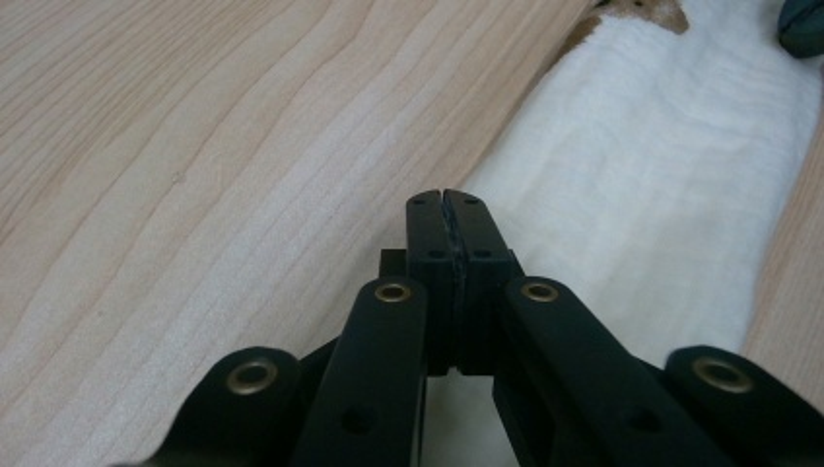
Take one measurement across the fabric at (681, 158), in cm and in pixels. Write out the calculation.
Physical size ≈ 7.7 cm
Opposite edges: (558, 65), (773, 228)
Apparent size = sqrt((773 - 558)^2 + (228 - 65)^2) = 270 px
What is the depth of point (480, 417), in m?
0.088
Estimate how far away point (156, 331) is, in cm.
10.5
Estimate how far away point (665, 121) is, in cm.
12.6
